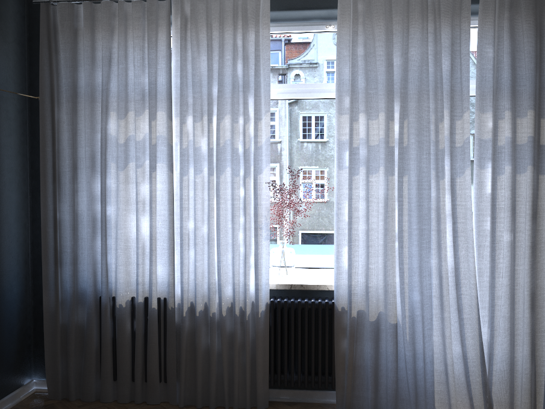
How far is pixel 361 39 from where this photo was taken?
349 cm

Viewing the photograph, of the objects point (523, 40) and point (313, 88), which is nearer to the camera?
point (523, 40)

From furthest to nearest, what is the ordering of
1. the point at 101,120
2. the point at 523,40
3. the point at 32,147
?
the point at 32,147 → the point at 101,120 → the point at 523,40

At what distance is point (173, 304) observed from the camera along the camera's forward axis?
362 centimetres

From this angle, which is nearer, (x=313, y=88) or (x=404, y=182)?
(x=404, y=182)

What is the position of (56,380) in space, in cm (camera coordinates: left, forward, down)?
(152, 374, 124)

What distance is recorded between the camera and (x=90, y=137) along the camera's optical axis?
3.68 m

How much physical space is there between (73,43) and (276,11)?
4.64 feet

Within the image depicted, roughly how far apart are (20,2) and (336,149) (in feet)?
8.17

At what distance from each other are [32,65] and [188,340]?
228 centimetres

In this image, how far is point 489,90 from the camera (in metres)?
3.40

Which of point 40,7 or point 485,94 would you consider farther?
point 40,7

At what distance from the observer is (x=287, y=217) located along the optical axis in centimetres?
372

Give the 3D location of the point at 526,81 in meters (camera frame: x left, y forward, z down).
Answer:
(-1.60, 3.38, -0.77)

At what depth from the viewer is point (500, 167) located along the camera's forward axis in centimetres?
336

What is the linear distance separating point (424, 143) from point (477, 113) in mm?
393

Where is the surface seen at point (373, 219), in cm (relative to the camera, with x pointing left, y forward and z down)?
(-66, 346, 10)

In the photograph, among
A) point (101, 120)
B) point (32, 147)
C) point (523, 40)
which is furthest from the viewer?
point (32, 147)

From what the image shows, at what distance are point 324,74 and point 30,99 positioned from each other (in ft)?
7.06

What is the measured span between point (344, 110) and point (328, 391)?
6.35 ft

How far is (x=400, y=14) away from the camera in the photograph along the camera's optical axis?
345cm

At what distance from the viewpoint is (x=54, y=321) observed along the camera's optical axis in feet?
12.2

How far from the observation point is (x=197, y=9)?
358 cm
